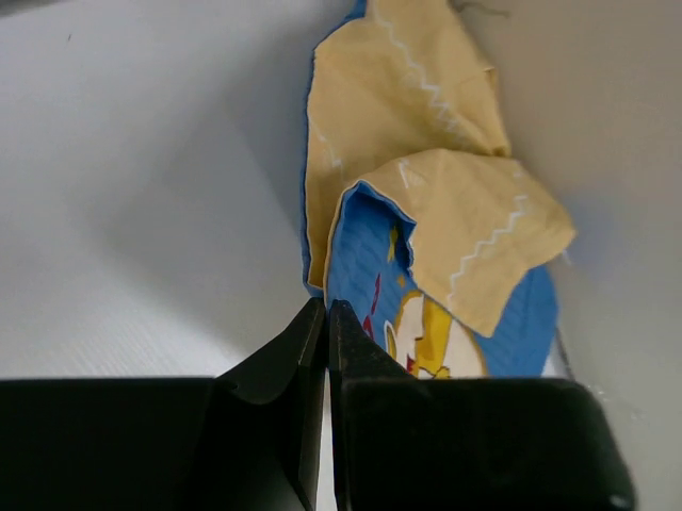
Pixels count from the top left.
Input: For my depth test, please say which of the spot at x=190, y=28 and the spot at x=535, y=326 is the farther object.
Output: the spot at x=535, y=326
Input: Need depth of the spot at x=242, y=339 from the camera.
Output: around 28.3 centimetres
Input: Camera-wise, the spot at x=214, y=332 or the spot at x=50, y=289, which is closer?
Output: the spot at x=50, y=289
